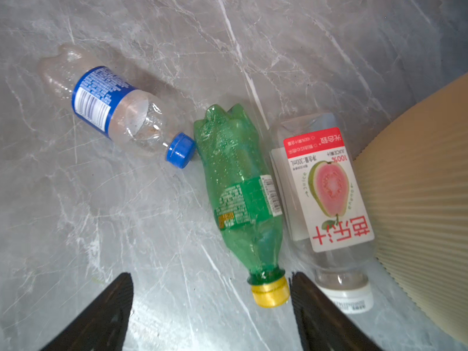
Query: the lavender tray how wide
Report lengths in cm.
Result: I don't see a lavender tray.
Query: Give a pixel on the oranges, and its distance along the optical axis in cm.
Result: I don't see any oranges in this image.
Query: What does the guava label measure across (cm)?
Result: 5.0 cm.
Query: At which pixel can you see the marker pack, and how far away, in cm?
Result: I can't tell, because I don't see any marker pack.
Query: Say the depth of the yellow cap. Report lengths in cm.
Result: 15.3 cm.
